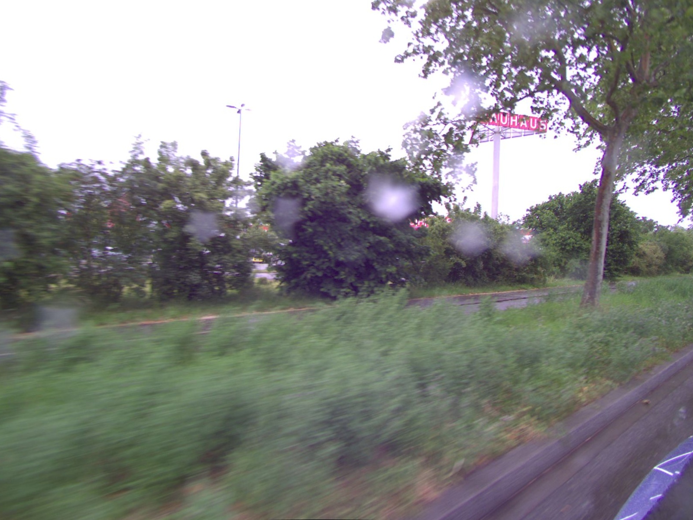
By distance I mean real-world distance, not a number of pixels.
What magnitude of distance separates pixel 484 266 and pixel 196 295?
1548cm

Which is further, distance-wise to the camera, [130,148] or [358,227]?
[358,227]

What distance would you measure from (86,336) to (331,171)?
7057mm

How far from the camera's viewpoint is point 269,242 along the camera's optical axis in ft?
35.6

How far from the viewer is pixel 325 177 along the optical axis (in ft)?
42.7

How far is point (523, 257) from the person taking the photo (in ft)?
71.8

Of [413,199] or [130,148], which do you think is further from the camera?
[413,199]

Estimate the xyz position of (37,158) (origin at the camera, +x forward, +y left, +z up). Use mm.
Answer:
(7867, 5887, 1862)

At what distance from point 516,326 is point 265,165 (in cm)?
975

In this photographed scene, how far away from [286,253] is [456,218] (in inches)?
361

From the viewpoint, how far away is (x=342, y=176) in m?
13.1

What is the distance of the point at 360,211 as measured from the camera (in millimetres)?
12954

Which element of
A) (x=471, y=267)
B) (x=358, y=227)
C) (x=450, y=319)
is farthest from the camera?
(x=471, y=267)

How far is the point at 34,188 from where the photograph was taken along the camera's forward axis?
21.8 feet

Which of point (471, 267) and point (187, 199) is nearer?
point (187, 199)

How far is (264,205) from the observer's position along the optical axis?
14.5 metres

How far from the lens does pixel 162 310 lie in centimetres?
954

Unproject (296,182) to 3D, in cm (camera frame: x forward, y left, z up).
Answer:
(1206, 140, 210)

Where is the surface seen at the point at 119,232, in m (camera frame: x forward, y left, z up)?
(9.72, 5.27, 0.61)

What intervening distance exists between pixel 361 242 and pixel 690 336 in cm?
815

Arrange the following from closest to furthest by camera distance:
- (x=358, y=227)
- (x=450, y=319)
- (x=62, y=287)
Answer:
1. (x=450, y=319)
2. (x=62, y=287)
3. (x=358, y=227)

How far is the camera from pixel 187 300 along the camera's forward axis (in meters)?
11.2

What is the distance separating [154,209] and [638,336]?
31.5ft
